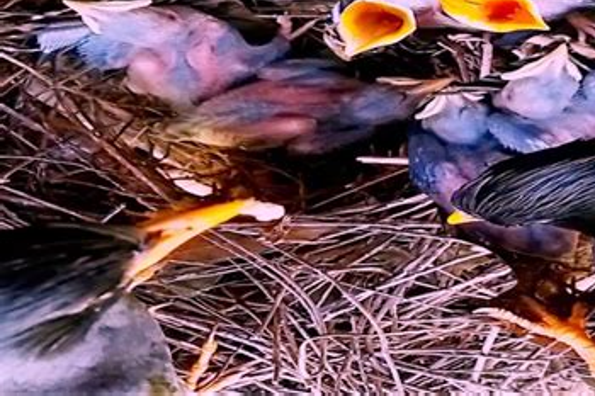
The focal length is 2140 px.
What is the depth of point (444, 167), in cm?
55.4
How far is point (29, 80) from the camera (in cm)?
52.4
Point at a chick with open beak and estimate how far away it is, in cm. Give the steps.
Position in the image: (162, 48)
Edges: (39, 31), (281, 56)
Size in pixels = sqrt((281 - 39)^2 + (56 - 31)^2) = 243 px
True size ≈ 5.9 cm
Depth = focal length * true size / size in pixels = 2140 * 5.9 / 243 = 52.0 cm
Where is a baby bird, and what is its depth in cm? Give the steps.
Position in the image: (296, 111)
Edges: (167, 128), (419, 97)
Size in pixels = sqrt((419 - 167)^2 + (128 - 97)^2) = 254 px
True size ≈ 6.4 cm
Depth = focal length * true size / size in pixels = 2140 * 6.4 / 254 = 53.9 cm
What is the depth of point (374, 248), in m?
0.578
